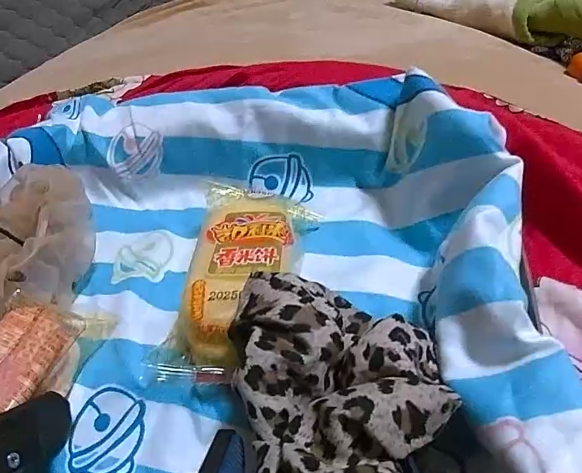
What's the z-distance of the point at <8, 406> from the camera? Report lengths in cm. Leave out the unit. 11.9
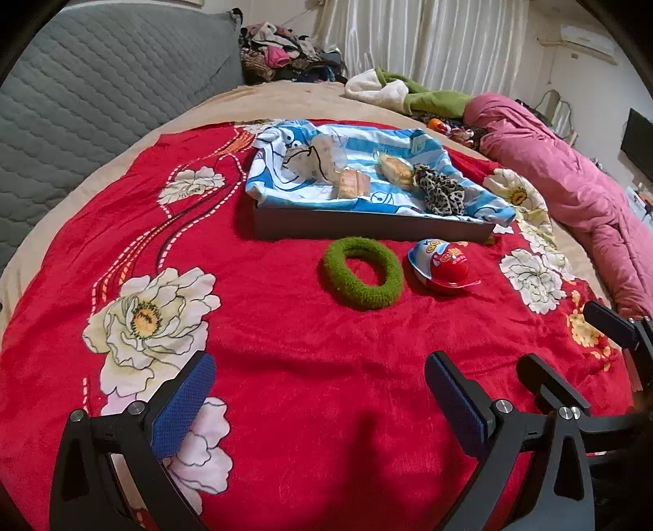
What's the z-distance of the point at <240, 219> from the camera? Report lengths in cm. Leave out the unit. 26.5
